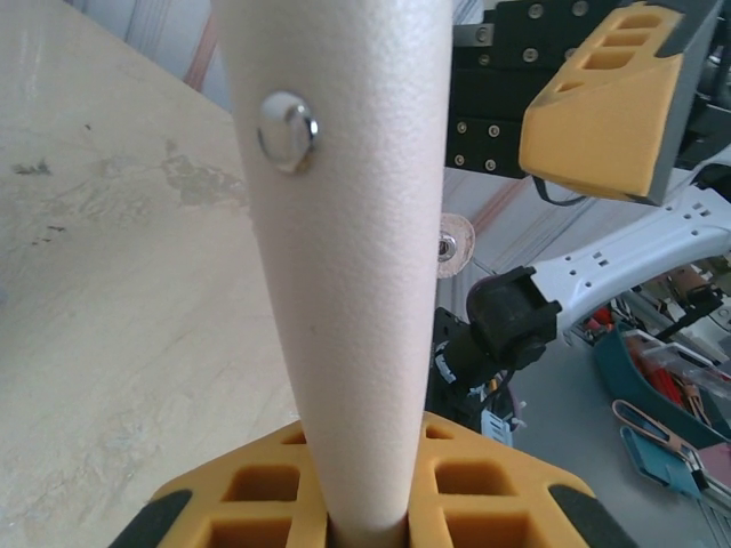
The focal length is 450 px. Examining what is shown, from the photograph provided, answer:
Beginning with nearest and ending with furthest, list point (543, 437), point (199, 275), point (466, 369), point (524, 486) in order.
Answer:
point (524, 486)
point (199, 275)
point (466, 369)
point (543, 437)

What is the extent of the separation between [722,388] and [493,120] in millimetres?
774

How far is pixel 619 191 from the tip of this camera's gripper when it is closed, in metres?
0.090

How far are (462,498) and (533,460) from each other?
1.6 centimetres

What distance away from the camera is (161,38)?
694 mm

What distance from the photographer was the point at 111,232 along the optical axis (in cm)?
40.2

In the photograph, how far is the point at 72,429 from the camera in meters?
0.281

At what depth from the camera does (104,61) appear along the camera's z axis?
22.81 inches

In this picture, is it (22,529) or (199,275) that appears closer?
(22,529)

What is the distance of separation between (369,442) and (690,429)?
2.823ft

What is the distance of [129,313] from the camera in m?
0.359

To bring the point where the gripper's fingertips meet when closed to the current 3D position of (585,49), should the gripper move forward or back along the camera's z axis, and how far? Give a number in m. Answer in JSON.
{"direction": "forward", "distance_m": 0.028}

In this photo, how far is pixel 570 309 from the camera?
0.436m

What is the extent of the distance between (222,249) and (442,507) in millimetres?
442

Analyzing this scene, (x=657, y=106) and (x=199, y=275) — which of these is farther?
(x=199, y=275)

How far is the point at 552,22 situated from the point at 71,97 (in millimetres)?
526

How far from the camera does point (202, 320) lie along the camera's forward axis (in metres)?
0.394

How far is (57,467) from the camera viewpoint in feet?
0.868

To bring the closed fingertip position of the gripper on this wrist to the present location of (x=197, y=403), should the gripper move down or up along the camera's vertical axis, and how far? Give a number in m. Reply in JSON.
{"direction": "down", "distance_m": 0.067}

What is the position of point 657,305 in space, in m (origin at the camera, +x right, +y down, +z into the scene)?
(0.825, 0.095, 1.227)

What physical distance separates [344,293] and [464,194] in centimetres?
74.1

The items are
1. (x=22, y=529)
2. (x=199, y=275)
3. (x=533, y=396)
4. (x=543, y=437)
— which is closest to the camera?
(x=22, y=529)

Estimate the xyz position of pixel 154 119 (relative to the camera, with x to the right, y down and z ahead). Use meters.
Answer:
(-0.259, -0.190, 0.554)

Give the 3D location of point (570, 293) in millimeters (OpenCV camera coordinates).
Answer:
(207, 23, 438)

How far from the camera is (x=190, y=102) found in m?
0.630

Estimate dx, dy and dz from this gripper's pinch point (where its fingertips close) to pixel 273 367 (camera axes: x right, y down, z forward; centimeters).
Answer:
(-8.0, 5.2, 30.9)
